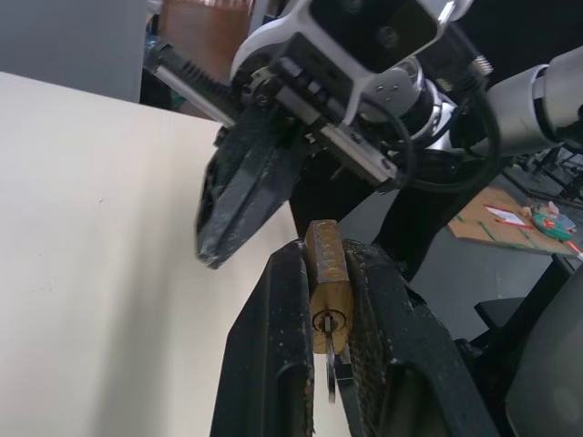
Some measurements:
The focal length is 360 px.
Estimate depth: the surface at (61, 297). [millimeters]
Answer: 255
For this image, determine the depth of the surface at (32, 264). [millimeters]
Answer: 270
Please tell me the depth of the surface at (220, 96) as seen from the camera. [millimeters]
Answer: 163
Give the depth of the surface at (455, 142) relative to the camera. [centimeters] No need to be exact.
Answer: 32
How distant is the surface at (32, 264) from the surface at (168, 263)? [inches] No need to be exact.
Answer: 4
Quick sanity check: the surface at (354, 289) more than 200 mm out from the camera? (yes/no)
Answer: No
